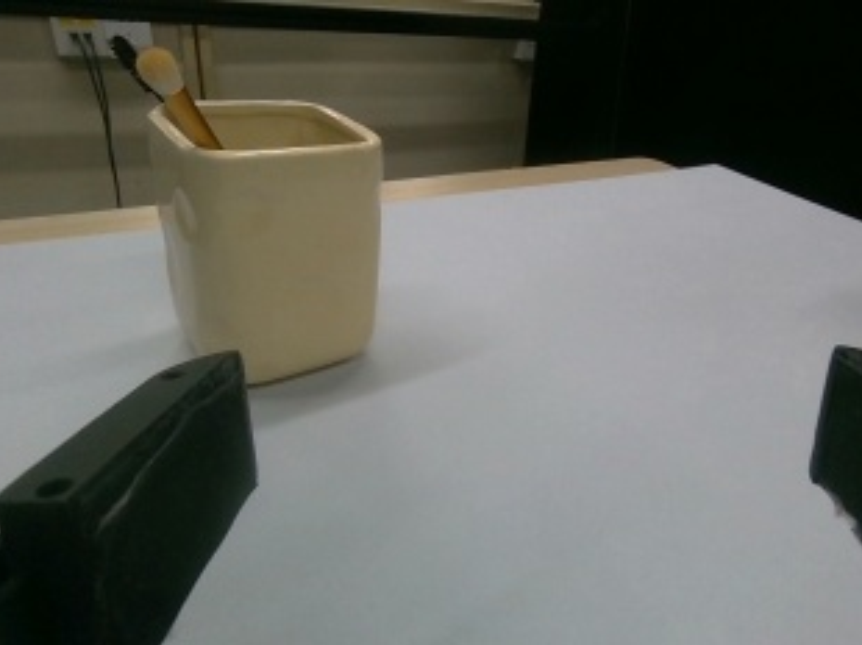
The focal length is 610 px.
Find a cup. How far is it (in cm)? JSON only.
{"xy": [271, 201], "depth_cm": 23.2}
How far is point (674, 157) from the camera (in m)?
1.448
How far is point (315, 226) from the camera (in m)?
0.250
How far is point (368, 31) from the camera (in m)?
1.130
